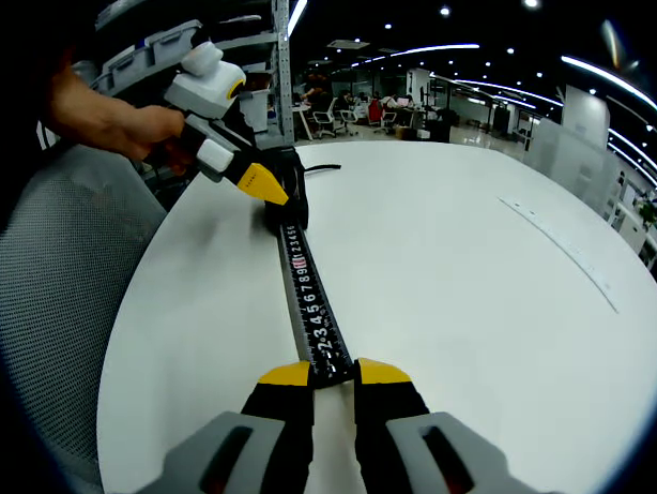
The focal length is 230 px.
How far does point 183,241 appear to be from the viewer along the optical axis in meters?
0.25

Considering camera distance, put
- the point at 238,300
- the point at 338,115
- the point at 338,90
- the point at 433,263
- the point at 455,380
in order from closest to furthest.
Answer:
the point at 455,380, the point at 238,300, the point at 433,263, the point at 338,115, the point at 338,90

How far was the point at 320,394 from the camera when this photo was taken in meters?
0.11

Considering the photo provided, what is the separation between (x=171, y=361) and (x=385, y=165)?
0.46 meters

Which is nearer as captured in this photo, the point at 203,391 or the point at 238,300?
the point at 203,391

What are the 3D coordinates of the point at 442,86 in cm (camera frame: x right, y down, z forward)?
(292.3, -427.6, 426.7)

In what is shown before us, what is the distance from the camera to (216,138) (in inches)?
7.11

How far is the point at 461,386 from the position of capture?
10.5 centimetres

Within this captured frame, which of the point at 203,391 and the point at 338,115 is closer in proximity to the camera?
the point at 203,391

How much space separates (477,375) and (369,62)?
678.8 cm

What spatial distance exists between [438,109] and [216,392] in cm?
572.3

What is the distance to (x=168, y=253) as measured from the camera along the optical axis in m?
0.23

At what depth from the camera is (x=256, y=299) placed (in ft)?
0.57

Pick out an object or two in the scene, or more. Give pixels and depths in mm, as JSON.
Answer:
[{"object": "blade", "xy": [309, 300], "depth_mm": 147}, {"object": "case", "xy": [295, 212], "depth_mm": 231}]

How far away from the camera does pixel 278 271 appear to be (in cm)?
20.0

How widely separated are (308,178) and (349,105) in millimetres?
4960

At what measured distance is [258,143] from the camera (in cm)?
103.3

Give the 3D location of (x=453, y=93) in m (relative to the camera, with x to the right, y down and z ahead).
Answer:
(3.203, -4.077, 4.252)
